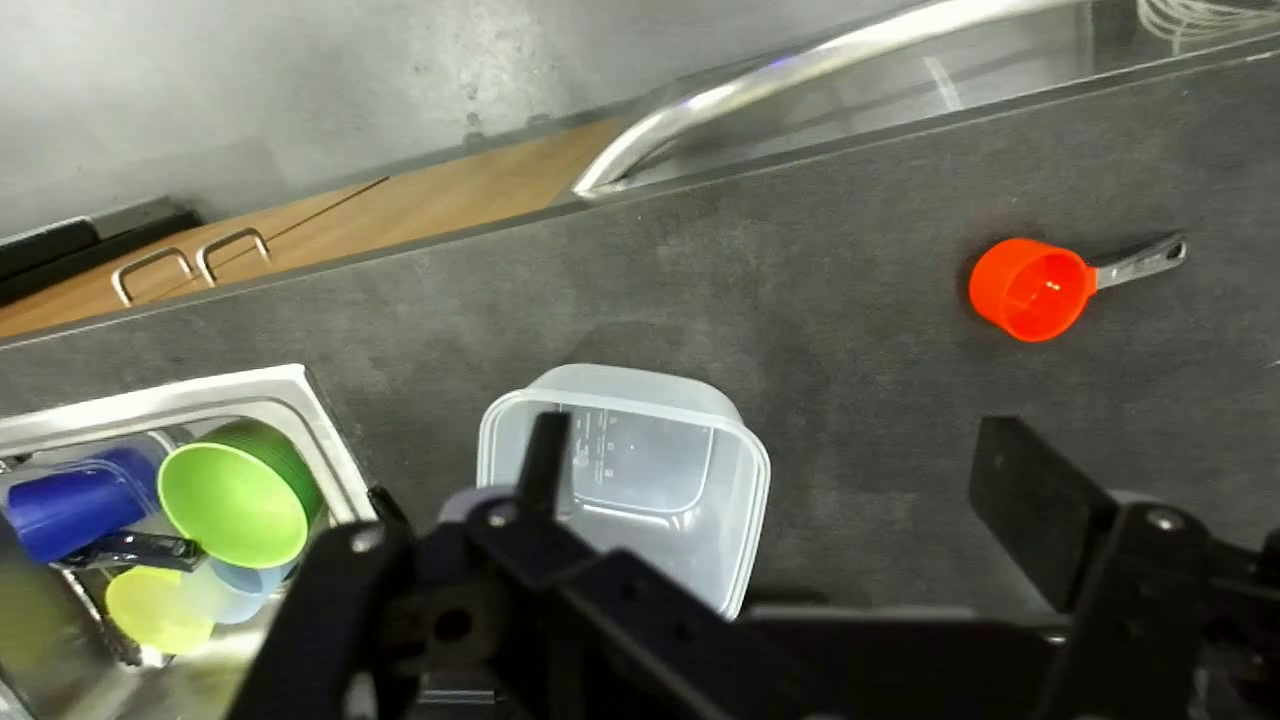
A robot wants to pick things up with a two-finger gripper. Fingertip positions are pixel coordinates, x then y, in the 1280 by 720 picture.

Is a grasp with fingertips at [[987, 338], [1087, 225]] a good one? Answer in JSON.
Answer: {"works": true}

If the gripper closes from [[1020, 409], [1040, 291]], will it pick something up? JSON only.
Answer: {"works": false, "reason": "finger_hits_object"}

